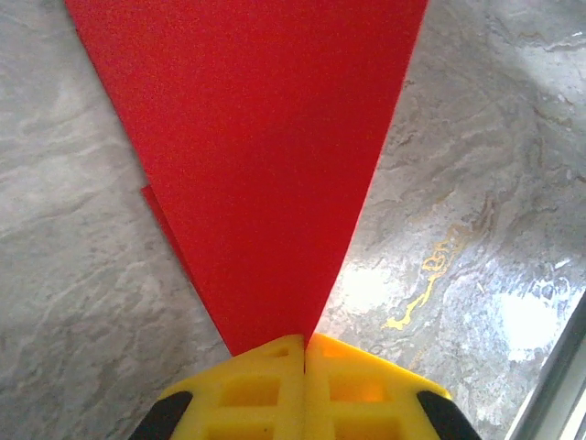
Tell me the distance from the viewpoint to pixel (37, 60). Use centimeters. 8.5 cm.
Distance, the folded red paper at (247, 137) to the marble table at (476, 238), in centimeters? 10.8 cm.
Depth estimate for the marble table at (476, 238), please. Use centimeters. 15.3 cm.
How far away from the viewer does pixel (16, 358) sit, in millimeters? 80 mm.
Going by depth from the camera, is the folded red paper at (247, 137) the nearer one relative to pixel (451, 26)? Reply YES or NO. YES.
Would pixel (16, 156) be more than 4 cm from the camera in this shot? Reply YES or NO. YES.
